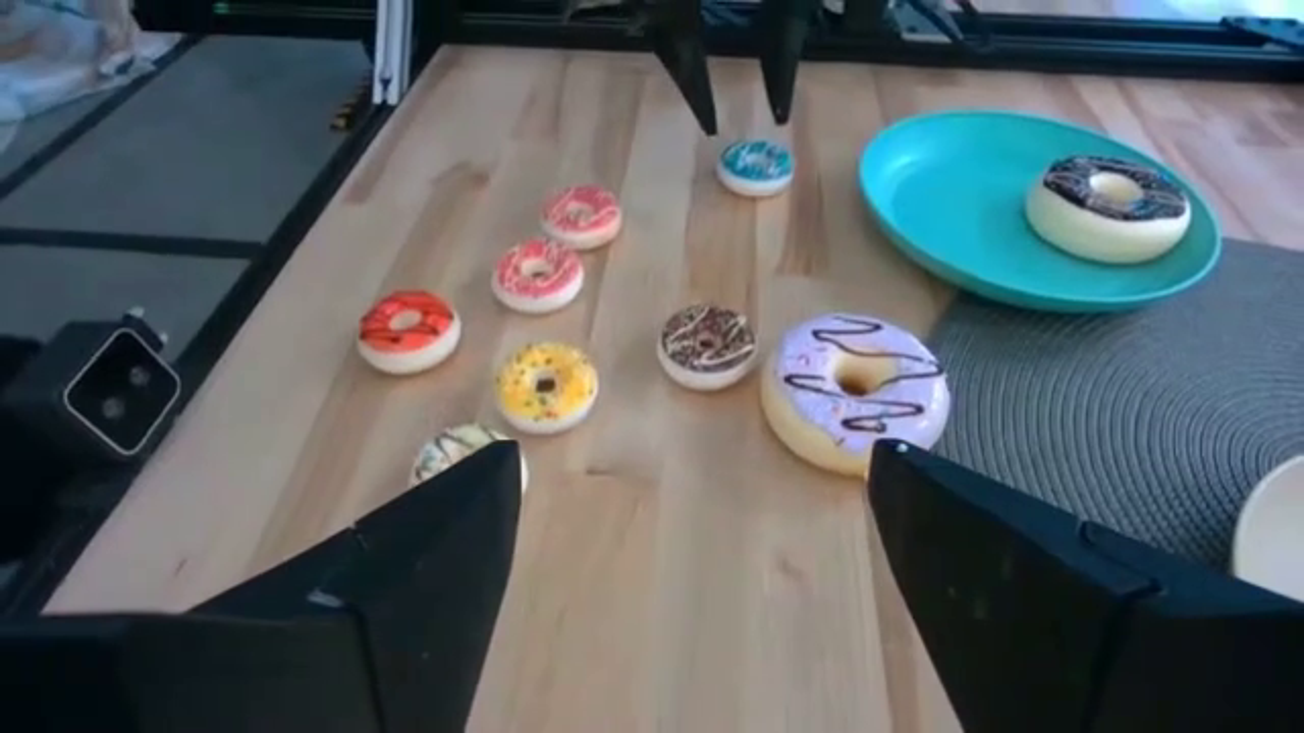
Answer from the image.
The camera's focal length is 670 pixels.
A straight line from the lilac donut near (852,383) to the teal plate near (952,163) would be 23.2 cm long.
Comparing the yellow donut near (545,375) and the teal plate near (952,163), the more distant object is the teal plate.
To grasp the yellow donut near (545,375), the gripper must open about 4.5 cm.
